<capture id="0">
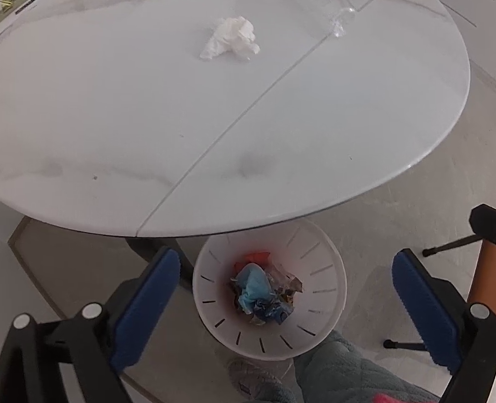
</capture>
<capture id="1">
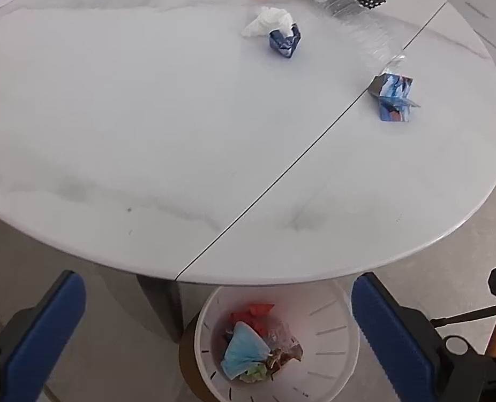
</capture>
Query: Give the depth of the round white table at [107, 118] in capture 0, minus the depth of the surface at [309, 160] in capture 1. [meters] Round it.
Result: -0.05 m
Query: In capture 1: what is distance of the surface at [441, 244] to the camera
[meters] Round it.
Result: 1.19 m
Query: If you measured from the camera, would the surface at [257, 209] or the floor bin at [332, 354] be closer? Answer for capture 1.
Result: the surface at [257, 209]
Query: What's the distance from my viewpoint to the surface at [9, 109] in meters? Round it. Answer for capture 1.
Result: 0.30 m
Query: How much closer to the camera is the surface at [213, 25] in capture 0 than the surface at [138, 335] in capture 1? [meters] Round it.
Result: 0.55 m
